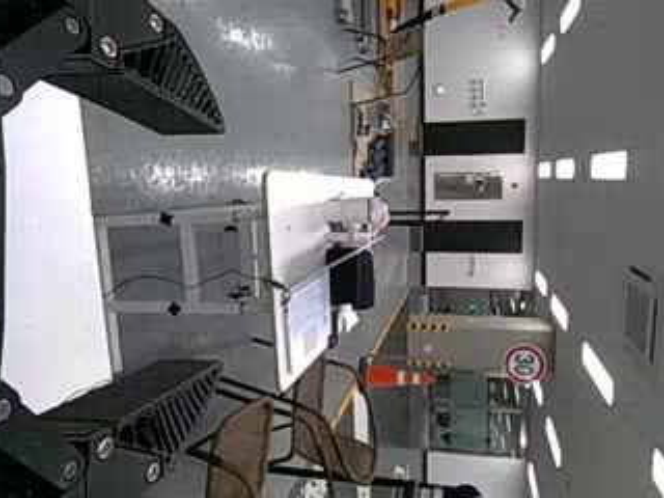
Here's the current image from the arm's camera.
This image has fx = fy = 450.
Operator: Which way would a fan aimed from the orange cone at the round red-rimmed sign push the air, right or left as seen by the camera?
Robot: right
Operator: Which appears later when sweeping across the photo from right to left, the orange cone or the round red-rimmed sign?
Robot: the orange cone
